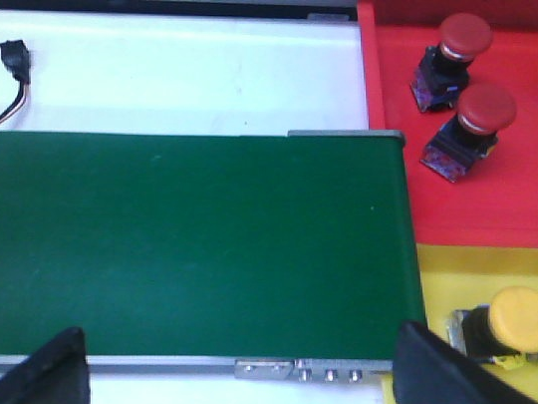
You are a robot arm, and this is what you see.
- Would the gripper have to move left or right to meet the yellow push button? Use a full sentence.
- With respect to the fingers, the yellow push button is located on the right.
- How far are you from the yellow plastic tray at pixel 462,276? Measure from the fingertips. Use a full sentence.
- Measured at the fingertips, my distance to the yellow plastic tray at pixel 462,276 is 296 mm.
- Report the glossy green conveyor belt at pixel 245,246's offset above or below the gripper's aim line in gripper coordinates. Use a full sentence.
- For the arm to point straight at the glossy green conveyor belt at pixel 245,246, its up/down shift in the tool frame is 45 mm down.
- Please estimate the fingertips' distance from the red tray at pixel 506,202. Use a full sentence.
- The separation between the fingertips and the red tray at pixel 506,202 measures 348 mm.
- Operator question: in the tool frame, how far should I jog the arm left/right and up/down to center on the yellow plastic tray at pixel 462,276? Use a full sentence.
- Aligning the claw with the yellow plastic tray at pixel 462,276 in the tool frame takes 160 mm right and 90 mm down.
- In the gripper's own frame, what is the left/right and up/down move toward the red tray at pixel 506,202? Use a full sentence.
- To center the red tray at pixel 506,202 on the tool axis, the gripper moves 206 mm right and 47 mm down.
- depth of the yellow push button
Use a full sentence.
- The distance from the camera to the yellow push button is 278 mm.
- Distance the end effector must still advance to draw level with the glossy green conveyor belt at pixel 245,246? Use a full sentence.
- The remaining forward travel before the fingers are even with the glossy green conveyor belt is 178 mm.
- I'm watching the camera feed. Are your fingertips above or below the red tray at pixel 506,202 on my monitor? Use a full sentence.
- In the picture, the fingertips are below the red tray at pixel 506,202.
